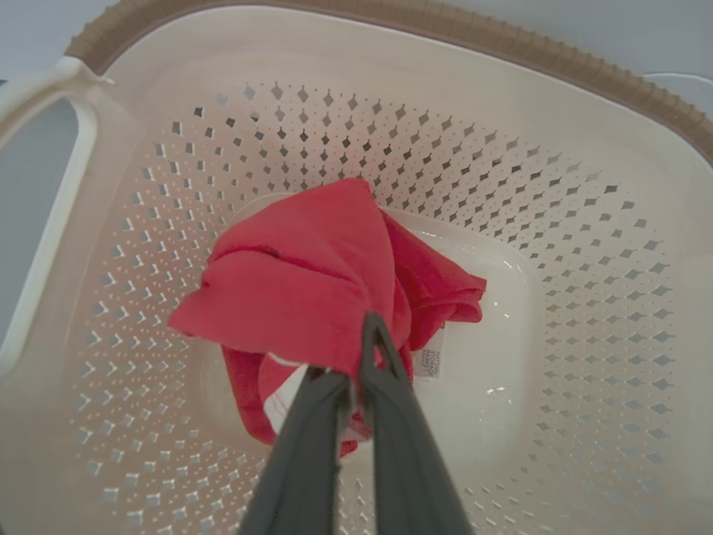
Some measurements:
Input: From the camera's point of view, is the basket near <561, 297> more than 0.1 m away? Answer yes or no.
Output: Yes
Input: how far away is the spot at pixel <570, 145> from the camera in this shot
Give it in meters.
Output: I'd estimate 0.166 m.
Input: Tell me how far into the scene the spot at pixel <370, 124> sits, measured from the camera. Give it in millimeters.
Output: It's about 190 mm away.
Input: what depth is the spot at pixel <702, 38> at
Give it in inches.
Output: The spot at pixel <702, 38> sits about 5.5 in away.
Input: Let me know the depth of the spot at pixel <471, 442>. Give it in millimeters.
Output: 228 mm.
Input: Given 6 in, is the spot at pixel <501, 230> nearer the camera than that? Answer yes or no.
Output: No
